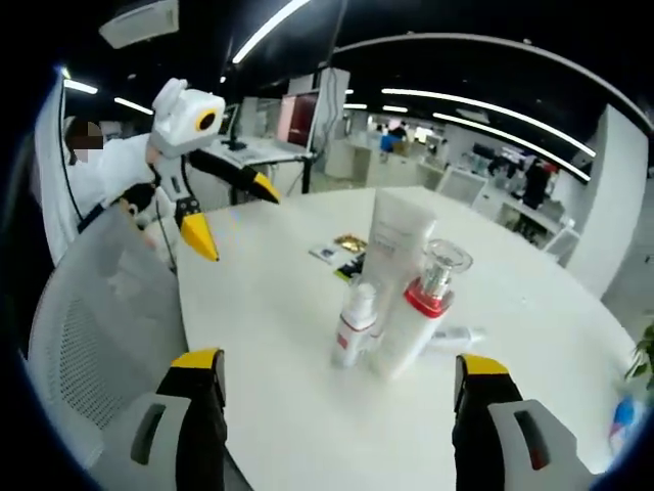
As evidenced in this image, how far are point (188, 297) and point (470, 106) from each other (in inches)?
216.59

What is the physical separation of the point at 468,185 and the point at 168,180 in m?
1.968

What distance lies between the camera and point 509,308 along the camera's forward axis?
13.76 inches

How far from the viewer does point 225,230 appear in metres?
0.457

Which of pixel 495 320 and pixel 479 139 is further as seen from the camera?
pixel 479 139

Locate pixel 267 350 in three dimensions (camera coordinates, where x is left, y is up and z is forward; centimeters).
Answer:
(9.0, -11.6, 23.6)

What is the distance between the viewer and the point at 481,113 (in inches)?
126.74

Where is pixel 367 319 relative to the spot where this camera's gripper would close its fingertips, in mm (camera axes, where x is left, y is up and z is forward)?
(-12, -1, 57)

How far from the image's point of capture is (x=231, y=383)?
0.189 m

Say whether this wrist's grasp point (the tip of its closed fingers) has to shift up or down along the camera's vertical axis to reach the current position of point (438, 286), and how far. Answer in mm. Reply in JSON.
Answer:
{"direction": "up", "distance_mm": 31}

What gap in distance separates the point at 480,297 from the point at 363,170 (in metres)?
3.471

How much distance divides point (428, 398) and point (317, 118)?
898 mm

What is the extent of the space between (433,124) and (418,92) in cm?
86.5

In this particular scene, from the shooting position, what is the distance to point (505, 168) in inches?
131.29

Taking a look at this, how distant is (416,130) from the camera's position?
168.60 inches

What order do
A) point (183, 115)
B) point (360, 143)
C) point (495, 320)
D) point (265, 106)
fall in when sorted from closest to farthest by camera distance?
point (183, 115)
point (495, 320)
point (360, 143)
point (265, 106)

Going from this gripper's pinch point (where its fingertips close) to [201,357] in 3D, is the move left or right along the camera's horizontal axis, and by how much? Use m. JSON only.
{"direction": "left", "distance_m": 0.080}

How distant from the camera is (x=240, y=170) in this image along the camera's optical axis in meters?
0.228

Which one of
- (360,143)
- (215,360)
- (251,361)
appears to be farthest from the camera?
(360,143)

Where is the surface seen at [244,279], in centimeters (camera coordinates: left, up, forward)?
(16.0, -4.0, 33.4)

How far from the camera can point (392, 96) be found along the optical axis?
3.952m

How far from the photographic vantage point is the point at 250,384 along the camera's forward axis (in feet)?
0.636

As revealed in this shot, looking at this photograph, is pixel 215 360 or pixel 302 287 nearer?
pixel 215 360

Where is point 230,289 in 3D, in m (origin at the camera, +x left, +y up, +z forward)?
(0.175, -0.054, 0.309)

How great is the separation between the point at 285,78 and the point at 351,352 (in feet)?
2.906

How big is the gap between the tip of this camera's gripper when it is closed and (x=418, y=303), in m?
0.063
